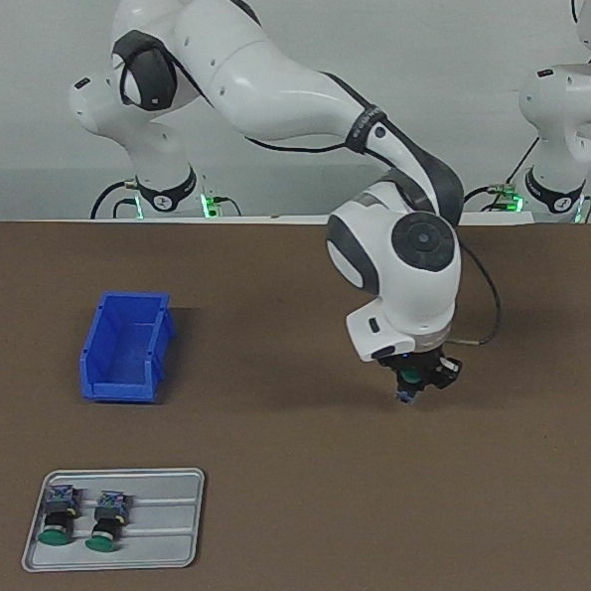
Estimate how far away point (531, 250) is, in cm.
120.7
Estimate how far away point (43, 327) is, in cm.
107.5
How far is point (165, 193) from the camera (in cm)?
127.4
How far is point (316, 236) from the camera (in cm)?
122.1
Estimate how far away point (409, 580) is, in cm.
84.1
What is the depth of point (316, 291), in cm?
114.0
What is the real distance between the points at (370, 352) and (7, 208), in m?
1.714
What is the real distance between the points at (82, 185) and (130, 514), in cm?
137.3
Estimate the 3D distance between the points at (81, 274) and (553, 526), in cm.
93.3
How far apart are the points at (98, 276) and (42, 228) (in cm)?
18.9
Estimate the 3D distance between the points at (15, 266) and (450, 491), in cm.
90.4
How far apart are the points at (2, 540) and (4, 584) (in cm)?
6.2
